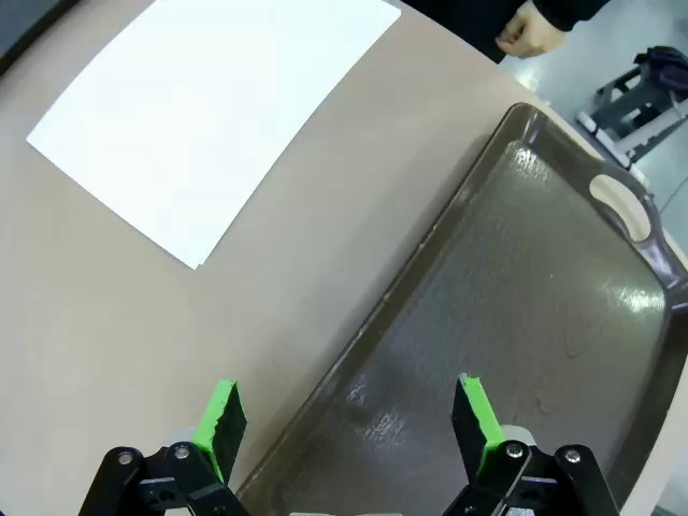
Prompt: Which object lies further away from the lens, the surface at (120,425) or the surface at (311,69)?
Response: The surface at (311,69)

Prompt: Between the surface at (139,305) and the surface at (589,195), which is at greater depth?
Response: The surface at (589,195)

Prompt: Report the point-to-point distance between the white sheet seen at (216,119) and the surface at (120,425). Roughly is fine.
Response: 23 cm

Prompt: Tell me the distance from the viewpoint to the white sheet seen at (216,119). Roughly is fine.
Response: 27 cm

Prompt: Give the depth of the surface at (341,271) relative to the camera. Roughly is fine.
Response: 26 cm

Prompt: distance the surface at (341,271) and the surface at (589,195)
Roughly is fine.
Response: 23 cm

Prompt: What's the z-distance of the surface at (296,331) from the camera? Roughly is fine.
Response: 25 cm

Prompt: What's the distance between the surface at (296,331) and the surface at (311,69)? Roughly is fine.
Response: 20 cm

